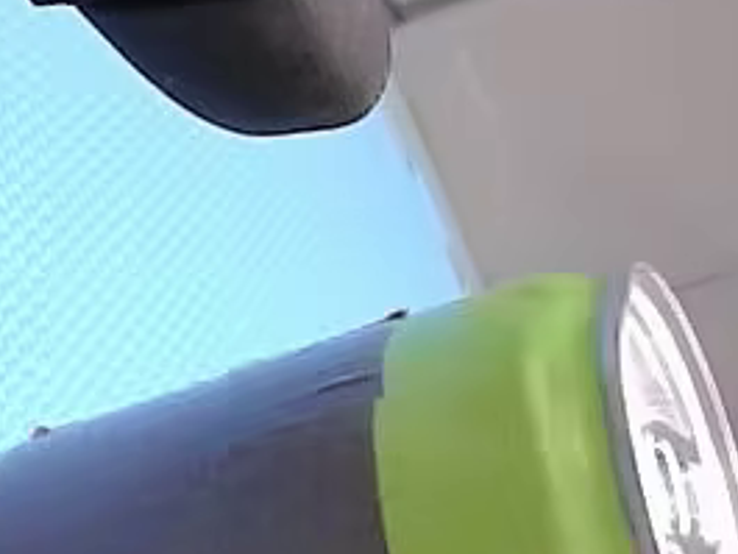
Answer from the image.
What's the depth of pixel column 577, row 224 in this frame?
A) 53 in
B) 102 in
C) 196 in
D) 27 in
B

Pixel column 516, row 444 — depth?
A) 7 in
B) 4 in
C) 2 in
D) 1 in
A

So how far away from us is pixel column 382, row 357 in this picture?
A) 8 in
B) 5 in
A

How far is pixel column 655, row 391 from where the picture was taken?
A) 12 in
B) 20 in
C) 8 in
C

